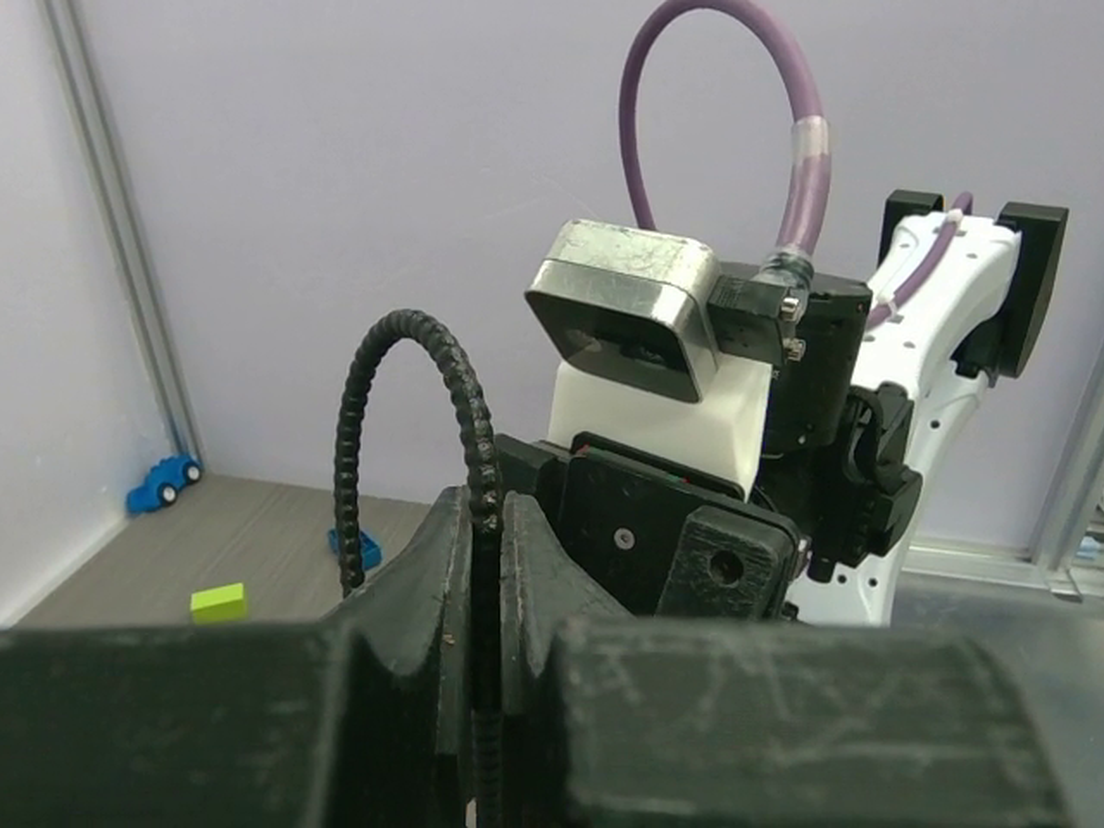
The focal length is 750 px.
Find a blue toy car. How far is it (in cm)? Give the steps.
Position in the image: (175, 473)
Edge pixels: (131, 511), (192, 459)
Size in the image = √((192 - 131)² + (511 - 459)²) = 80 px
Actual size ≈ 9.6 cm
Distance = focal length · actual size / size in the image = 750 · 9.6 / 80 = 90.0 cm
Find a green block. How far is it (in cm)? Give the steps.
Position in the image: (219, 604)
Edge pixels: (190, 608), (245, 600)
Size in the image = √((245 - 190)² + (608 - 600)²) = 56 px
Actual size ≈ 5.3 cm
Distance = focal length · actual size / size in the image = 750 · 5.3 / 56 = 71.0 cm
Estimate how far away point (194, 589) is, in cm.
79.0
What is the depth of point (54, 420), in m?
0.816
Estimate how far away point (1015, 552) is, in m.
0.761
